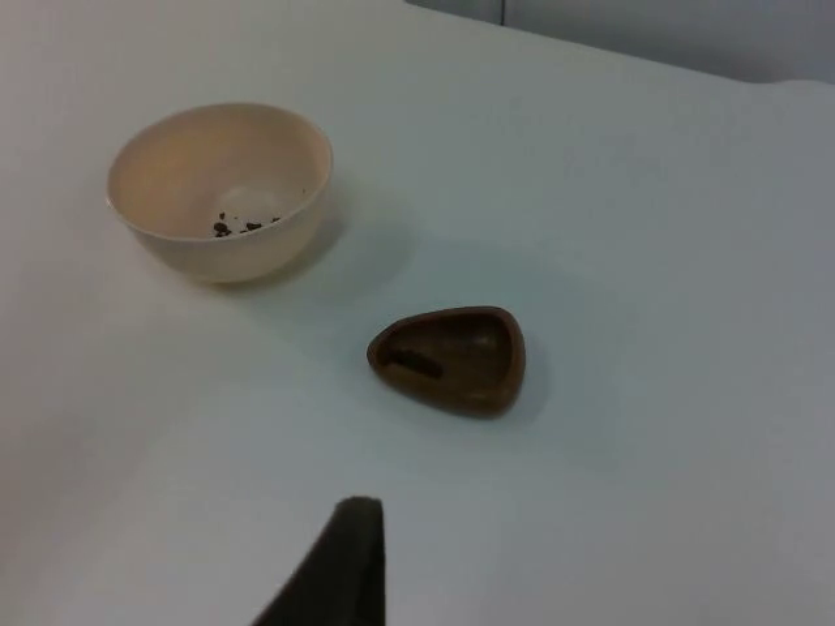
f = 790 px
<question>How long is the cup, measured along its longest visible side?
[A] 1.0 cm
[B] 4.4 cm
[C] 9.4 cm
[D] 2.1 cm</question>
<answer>C</answer>
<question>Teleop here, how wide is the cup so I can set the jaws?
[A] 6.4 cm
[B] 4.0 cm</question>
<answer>A</answer>
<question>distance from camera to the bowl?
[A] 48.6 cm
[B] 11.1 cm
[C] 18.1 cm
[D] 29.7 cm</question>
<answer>A</answer>
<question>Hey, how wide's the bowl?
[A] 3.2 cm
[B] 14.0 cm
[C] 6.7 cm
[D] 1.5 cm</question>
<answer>B</answer>
